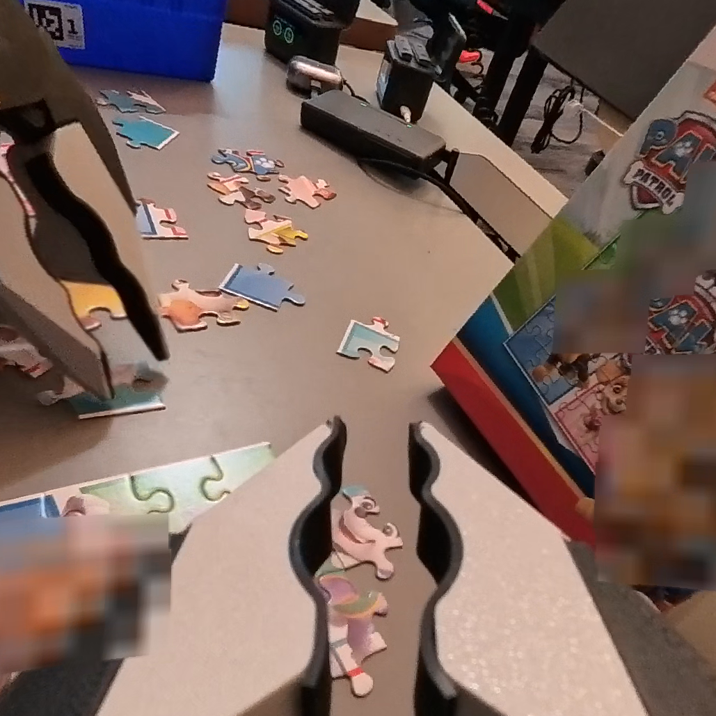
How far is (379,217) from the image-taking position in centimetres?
49.9

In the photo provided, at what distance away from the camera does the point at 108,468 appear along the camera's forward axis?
24.2 cm

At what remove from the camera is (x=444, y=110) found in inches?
30.12

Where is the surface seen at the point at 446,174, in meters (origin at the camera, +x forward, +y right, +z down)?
(0.584, 0.087, -0.165)

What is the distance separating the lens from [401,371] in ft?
1.151

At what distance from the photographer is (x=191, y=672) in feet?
0.213

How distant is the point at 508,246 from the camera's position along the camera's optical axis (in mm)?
536

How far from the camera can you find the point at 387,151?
55.3 centimetres

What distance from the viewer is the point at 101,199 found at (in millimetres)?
267

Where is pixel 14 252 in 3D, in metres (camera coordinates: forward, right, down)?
(0.231, -0.129, -0.036)

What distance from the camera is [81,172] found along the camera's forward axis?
0.261 m
